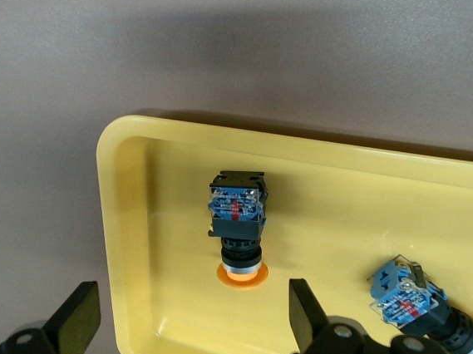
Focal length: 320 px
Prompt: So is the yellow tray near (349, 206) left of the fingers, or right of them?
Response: Right

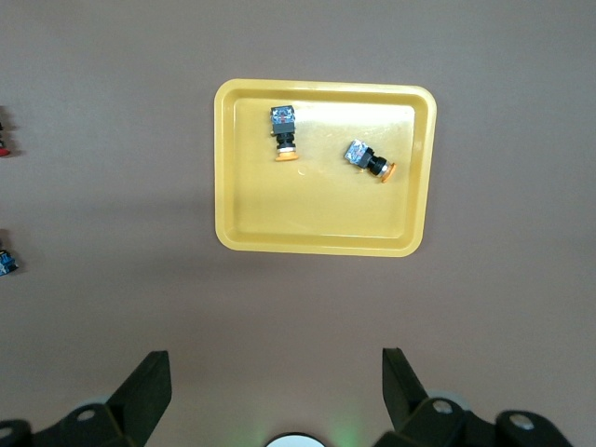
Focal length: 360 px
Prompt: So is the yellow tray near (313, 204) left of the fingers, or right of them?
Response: Right

